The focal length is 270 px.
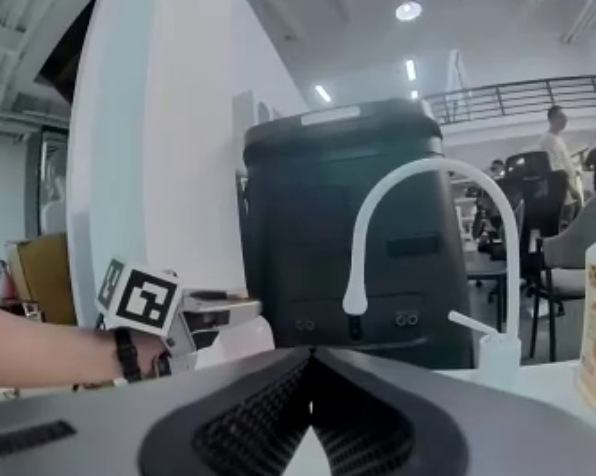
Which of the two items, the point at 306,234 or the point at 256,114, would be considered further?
the point at 256,114

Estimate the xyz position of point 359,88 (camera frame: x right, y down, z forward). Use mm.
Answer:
(1327, -3287, 5302)

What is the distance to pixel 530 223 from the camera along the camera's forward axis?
1.34 m

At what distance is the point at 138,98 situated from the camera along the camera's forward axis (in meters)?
0.39

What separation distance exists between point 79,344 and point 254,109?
2010 millimetres

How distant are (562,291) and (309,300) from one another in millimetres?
1002

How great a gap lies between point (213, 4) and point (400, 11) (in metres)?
5.25

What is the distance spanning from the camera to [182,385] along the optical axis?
3.00 inches

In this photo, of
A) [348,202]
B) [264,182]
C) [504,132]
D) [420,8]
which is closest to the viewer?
[348,202]

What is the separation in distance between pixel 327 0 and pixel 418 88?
2699mm

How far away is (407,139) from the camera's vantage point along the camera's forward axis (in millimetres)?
559

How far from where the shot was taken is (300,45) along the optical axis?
4.55m

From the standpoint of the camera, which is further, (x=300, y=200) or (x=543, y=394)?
(x=300, y=200)

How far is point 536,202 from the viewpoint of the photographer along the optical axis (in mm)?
1307

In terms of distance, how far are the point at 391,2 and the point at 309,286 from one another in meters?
5.59

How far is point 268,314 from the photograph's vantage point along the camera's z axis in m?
0.66

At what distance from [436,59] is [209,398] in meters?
6.51

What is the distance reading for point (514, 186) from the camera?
137.8 centimetres

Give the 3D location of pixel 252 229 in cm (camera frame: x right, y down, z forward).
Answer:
(-11.6, -2.2, 67.8)

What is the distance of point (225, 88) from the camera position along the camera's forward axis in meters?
0.58

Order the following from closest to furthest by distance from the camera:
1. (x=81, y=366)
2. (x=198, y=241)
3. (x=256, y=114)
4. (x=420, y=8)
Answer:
(x=81, y=366) < (x=198, y=241) < (x=256, y=114) < (x=420, y=8)

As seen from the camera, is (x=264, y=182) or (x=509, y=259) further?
(x=264, y=182)

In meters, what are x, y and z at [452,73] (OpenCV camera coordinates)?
(3.307, -3.531, 4.688)
